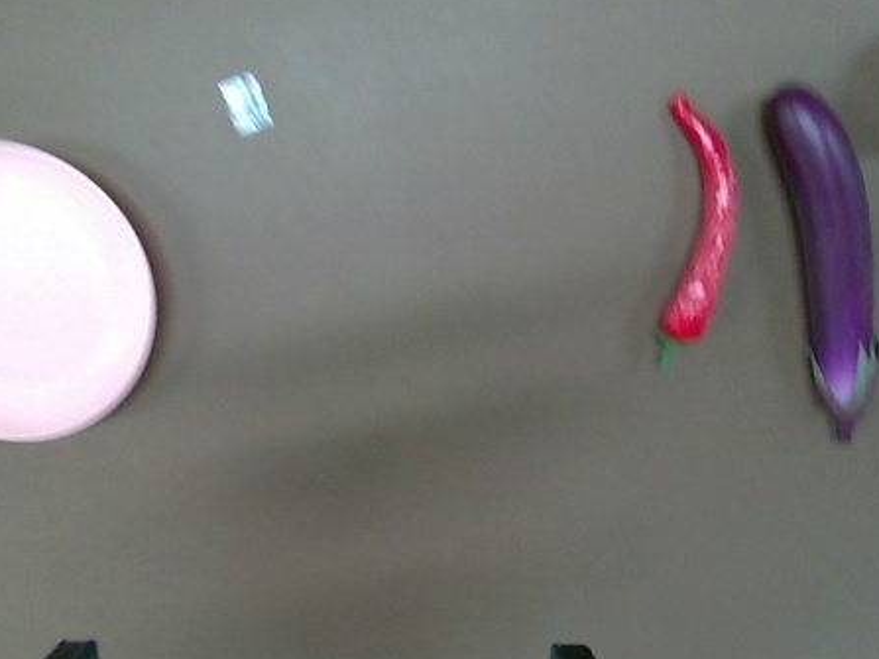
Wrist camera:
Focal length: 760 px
Operator: The eggplant @ (x=813, y=148): how long? Reply in plain English.
Robot: I'd say 22.1 cm.
Operator: distance from camera to the pink plate @ (x=0, y=276)? Reply in plain English.
Robot: Roughly 51.8 cm.
